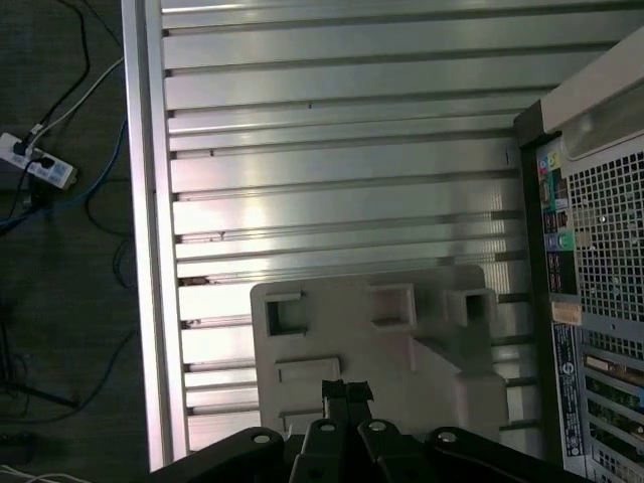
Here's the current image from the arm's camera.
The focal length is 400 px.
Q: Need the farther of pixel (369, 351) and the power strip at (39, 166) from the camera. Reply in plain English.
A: Farther: the power strip at (39, 166)
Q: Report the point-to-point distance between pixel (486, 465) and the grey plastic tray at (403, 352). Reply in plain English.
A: Looks like 0.273 m.
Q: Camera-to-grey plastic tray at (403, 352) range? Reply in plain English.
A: 0.364 m, roughly.
